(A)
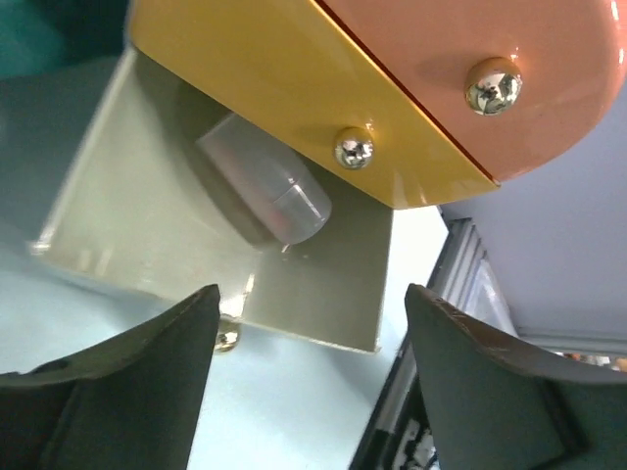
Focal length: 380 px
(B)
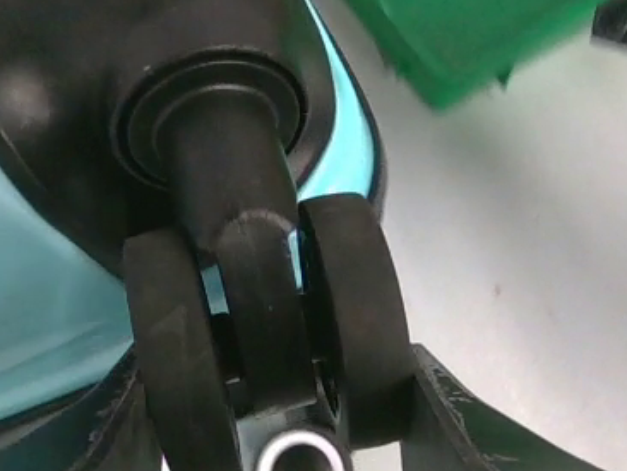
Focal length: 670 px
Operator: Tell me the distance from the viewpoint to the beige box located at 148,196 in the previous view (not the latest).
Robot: 25.3cm
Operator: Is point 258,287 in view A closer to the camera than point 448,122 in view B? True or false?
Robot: True
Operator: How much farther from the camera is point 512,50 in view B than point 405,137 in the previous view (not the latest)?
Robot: 24.3cm
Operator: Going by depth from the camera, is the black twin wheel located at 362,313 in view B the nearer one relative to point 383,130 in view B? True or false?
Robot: True
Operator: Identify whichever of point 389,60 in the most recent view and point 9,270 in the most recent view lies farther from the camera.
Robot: Point 389,60 in the most recent view
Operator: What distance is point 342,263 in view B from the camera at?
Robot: 12.0cm
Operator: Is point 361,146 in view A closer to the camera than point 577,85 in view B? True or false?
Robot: True
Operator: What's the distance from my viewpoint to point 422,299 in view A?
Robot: 12.3cm
